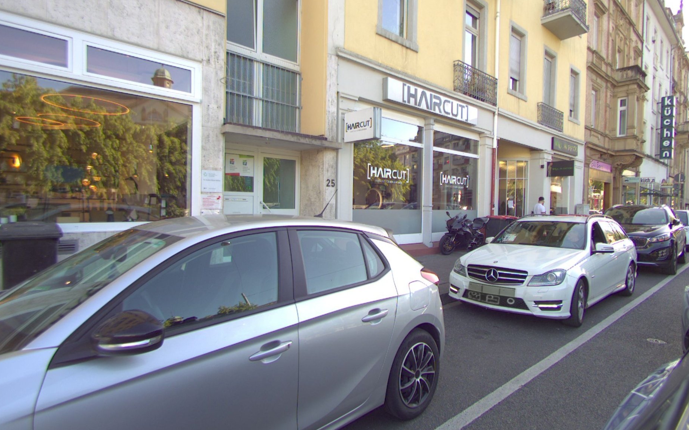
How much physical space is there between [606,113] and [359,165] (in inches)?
579

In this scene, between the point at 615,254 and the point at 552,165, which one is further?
the point at 552,165

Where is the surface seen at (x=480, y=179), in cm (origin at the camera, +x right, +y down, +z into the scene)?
(444, -112, 1212)

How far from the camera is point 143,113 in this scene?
30.3ft

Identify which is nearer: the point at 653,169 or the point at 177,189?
the point at 177,189

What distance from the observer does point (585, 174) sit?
710 inches

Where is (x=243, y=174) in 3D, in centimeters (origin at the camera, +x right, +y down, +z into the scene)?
(-203, -78, 741)

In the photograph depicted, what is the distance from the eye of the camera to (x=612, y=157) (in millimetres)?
20793

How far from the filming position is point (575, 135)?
16755 millimetres

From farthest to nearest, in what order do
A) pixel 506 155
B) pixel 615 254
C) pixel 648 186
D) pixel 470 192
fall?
pixel 648 186 > pixel 506 155 > pixel 470 192 > pixel 615 254

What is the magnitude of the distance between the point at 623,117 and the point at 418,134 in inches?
713

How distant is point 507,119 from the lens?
12.7 meters

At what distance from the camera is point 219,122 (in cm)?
618

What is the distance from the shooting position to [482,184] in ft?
39.7

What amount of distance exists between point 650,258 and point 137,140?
12885 millimetres

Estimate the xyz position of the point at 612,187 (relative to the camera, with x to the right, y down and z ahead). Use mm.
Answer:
(15260, -1530, 21135)

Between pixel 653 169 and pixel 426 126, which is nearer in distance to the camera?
pixel 426 126

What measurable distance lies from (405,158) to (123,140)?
8.35 meters

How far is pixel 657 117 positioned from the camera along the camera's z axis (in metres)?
28.6

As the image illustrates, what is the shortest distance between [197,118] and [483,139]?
363 inches

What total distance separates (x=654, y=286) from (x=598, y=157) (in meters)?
14.5

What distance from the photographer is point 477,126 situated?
1147cm

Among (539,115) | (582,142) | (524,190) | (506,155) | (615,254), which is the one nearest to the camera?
(615,254)
